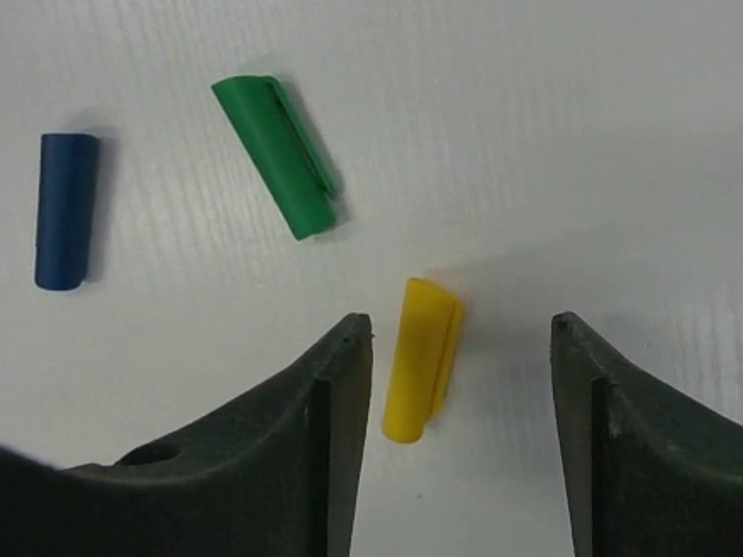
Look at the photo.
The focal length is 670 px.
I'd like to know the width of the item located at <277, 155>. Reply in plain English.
roughly 1.5 cm

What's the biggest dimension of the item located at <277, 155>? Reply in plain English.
around 4.1 cm

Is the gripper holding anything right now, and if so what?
Nothing, the jaws are open

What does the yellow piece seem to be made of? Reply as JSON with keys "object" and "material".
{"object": "yellow piece", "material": "plastic"}

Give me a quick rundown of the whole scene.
Three small, elongated pieces, one blue, one green and one yellow, lie spread out on a pale, plain surface. Two dark gripper fingers reach in from the bottom, with the yellow piece in view between them.

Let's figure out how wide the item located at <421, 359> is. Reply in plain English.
roughly 1.5 cm

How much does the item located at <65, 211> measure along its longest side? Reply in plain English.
4.2 cm end to end.

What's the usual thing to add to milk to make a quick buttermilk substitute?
Lemon juice or vinegar

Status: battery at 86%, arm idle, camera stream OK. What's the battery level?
The battery is at 86%.

